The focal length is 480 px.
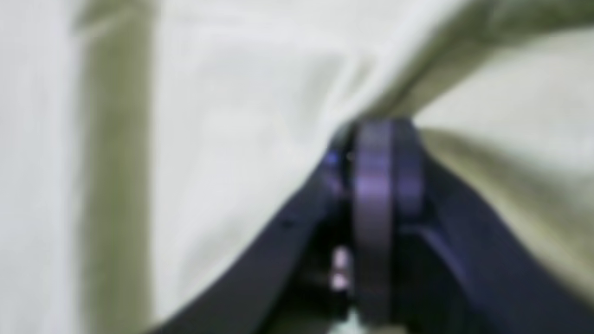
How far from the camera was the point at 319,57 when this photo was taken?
13.2cm

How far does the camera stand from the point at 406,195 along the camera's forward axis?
0.087 meters

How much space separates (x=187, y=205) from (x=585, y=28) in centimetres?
11.8

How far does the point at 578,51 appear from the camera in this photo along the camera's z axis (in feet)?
0.329

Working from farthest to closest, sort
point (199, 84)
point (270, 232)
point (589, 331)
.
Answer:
point (199, 84) → point (270, 232) → point (589, 331)

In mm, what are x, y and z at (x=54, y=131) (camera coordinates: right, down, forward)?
(-75, -11, 168)

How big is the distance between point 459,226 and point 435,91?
0.046 metres

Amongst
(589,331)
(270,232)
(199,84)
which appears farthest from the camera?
(199,84)

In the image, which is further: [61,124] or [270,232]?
[61,124]

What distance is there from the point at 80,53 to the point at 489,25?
12.6 centimetres

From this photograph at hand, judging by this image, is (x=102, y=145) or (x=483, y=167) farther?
(x=102, y=145)

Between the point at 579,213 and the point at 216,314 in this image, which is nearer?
the point at 216,314

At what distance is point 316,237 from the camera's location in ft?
0.281

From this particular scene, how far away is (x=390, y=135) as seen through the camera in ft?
0.314

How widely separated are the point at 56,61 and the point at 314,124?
9.2 centimetres

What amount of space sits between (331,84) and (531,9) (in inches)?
2.11

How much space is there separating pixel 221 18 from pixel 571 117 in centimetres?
10.2

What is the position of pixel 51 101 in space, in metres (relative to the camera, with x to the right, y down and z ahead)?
(-0.077, -0.021, 0.170)

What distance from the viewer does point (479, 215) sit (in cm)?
8.1

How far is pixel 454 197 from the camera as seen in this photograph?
0.087m

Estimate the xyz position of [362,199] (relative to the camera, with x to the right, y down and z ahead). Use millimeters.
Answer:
(12, 6, 88)

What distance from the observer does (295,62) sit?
135 millimetres

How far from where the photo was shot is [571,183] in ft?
0.317
